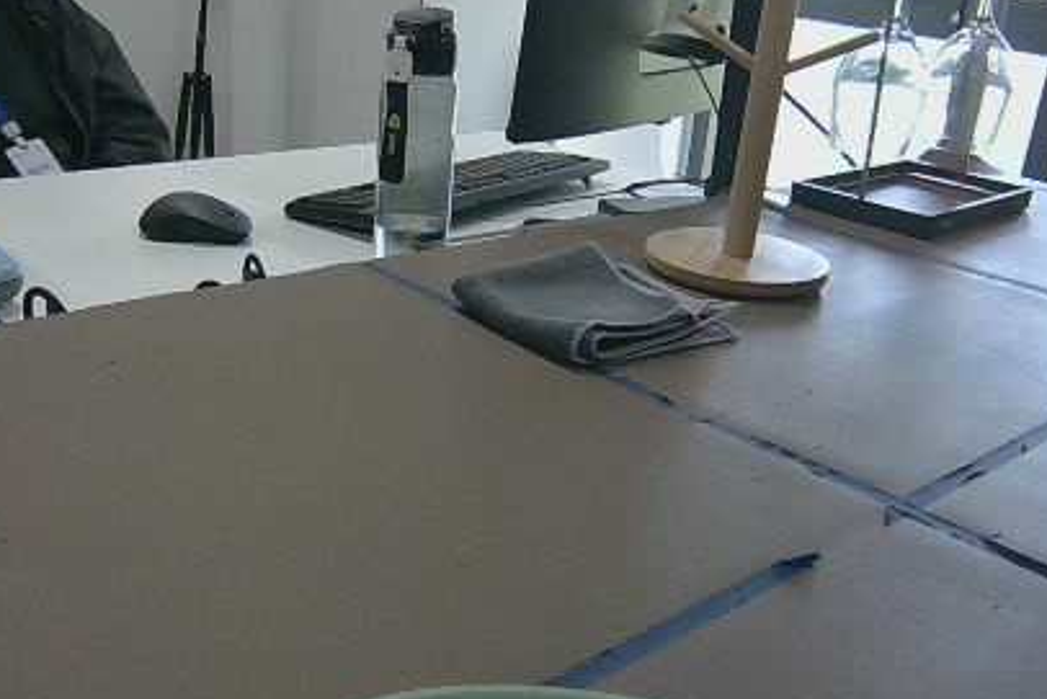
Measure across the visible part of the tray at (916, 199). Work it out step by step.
True size ≈ 16.8 cm
Opposite edges: (812, 178), (1004, 216)
Apparent size = √((1004 − 812)² + (216 − 178)²) = 196 px
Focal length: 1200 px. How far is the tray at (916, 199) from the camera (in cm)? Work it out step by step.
Distance = focal length × true size / apparent size = 1200 × 16.8 / 196 = 102.9 cm
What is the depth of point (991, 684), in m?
0.405
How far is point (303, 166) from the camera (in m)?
1.494
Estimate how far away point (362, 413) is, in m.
0.574
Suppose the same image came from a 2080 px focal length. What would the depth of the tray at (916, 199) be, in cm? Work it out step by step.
Distance = focal length × true size / apparent size = 2080 × 16.8 / 196 = 178.3 cm
